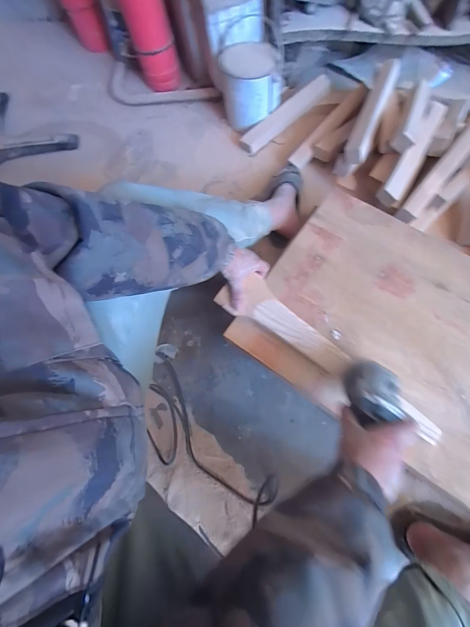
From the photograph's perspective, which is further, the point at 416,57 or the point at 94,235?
the point at 416,57

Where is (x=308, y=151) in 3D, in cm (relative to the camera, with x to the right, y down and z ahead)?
(22.5, -49.2, 79.3)

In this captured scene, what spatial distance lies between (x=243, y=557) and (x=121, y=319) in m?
0.33

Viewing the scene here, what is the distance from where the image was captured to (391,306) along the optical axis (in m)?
0.56

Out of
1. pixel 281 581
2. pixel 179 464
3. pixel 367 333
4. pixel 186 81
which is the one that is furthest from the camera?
pixel 186 81

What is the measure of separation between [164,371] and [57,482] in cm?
54.7

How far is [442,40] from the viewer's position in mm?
729

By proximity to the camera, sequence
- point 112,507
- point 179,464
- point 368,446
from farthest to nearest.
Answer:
point 179,464
point 368,446
point 112,507

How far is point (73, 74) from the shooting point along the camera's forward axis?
1059mm

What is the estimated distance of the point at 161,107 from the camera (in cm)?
97.5

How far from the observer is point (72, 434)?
0.561 ft

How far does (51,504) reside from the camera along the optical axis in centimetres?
15.5

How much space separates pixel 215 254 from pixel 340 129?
2.123 ft

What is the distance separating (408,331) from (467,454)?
22.7cm

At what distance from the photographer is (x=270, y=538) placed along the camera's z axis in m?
0.28

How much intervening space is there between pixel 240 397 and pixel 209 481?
16.7cm

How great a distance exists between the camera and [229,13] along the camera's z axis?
2.335ft

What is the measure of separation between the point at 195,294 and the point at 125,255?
379 millimetres

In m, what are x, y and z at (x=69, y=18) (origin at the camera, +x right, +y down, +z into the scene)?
(-0.616, -1.116, 1.036)

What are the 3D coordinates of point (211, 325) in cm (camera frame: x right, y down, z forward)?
(-5.2, 2.3, 71.0)

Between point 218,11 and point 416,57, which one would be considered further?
point 416,57

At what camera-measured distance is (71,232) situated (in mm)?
319

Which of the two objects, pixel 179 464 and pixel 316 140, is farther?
pixel 316 140
